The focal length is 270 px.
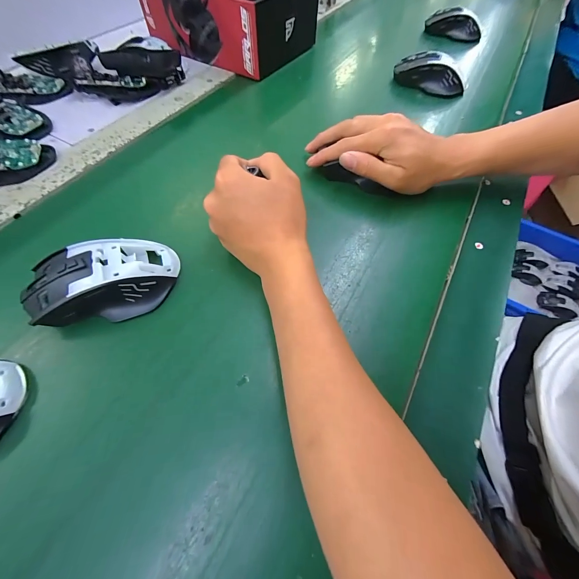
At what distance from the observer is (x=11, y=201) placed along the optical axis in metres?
0.287

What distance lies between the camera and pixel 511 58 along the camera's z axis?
2.881 ft

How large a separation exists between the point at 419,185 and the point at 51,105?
505 millimetres

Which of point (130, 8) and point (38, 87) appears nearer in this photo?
point (38, 87)

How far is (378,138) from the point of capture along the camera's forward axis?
27.6 cm

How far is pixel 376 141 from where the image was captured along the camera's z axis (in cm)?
27.7

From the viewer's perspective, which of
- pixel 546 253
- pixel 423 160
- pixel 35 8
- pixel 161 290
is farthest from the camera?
pixel 546 253

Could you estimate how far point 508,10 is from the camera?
825 millimetres

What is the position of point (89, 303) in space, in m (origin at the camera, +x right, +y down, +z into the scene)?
(-0.152, 0.011, 0.210)

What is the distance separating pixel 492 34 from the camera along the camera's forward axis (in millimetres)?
854

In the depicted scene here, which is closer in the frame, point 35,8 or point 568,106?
point 568,106

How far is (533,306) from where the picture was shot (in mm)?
877

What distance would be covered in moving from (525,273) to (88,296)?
1.160 m

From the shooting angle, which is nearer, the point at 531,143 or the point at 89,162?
the point at 531,143

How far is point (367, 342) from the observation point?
0.284 metres

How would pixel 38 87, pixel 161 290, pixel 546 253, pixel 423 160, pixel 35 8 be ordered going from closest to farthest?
pixel 161 290
pixel 423 160
pixel 38 87
pixel 35 8
pixel 546 253

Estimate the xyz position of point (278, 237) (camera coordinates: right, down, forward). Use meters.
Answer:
(-0.008, -0.039, 0.206)

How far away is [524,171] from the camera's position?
0.957 feet

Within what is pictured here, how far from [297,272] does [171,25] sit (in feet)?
1.727

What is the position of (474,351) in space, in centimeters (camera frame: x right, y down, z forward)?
(16.1, 5.4, 23.9)

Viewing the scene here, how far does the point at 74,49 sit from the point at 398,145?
0.483 meters

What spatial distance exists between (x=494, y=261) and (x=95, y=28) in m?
1.268

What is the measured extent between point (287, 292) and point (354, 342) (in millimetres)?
129
